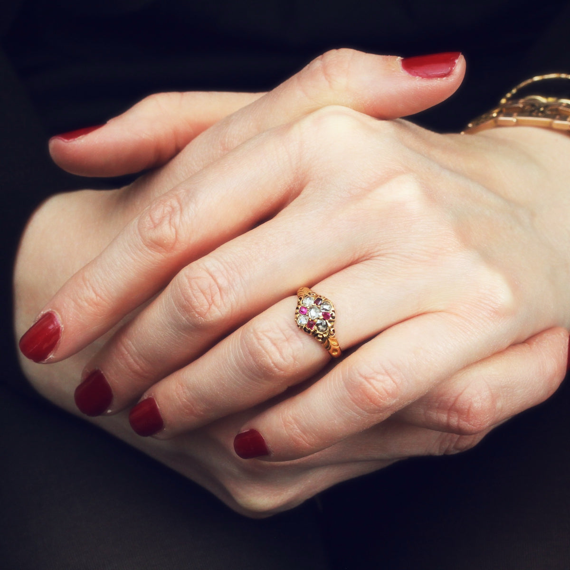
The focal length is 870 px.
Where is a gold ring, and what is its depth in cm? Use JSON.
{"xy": [317, 318], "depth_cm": 19.6}
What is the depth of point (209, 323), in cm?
20.2
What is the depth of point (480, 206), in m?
0.220
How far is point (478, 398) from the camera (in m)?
0.204
